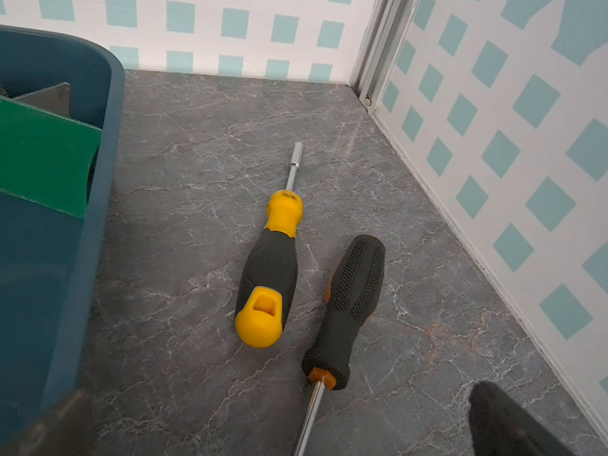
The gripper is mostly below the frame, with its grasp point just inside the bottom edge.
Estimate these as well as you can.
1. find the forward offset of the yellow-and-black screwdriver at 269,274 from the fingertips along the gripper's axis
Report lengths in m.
0.110 m
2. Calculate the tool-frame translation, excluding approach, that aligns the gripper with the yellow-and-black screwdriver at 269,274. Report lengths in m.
left 0.006 m, then down 0.036 m
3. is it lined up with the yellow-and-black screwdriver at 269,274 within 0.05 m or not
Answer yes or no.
yes
